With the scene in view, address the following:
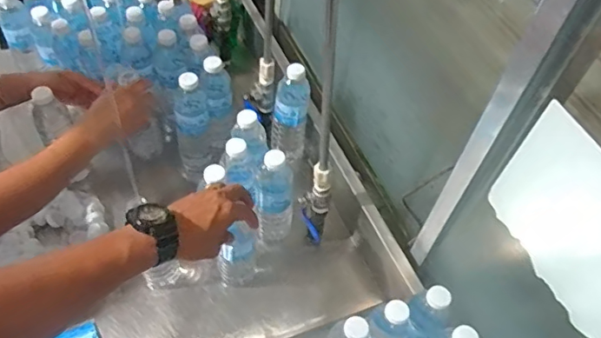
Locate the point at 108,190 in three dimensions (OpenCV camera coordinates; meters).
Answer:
(-0.374, 0.042, 0.985)

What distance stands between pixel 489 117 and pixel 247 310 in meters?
0.488

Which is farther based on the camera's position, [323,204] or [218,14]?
[218,14]

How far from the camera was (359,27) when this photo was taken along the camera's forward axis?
3.000 feet

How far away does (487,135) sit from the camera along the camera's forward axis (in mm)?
591

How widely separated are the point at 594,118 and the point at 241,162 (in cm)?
52.9

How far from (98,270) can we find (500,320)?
510 mm

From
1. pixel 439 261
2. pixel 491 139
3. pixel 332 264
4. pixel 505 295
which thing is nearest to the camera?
pixel 491 139

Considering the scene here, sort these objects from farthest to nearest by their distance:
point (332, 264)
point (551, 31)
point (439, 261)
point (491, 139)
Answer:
point (332, 264)
point (439, 261)
point (491, 139)
point (551, 31)

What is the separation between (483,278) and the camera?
71.2cm

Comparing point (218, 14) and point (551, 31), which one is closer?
point (551, 31)

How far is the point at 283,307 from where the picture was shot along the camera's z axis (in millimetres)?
847

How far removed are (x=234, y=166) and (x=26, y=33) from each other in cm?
52.6

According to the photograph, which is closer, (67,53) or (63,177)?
(63,177)

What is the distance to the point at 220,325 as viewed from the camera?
820 millimetres

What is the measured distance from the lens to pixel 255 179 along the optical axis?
32.51 inches

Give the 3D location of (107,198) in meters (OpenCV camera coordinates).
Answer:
(-0.374, 0.057, 0.975)

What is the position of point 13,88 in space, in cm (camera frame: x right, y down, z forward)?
(-50.1, -14.1, 88.3)

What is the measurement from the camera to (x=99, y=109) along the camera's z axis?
80.2 centimetres

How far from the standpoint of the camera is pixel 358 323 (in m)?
0.654

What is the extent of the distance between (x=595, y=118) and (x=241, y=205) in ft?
1.731

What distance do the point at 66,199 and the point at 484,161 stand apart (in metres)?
0.682

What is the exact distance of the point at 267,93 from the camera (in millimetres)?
944
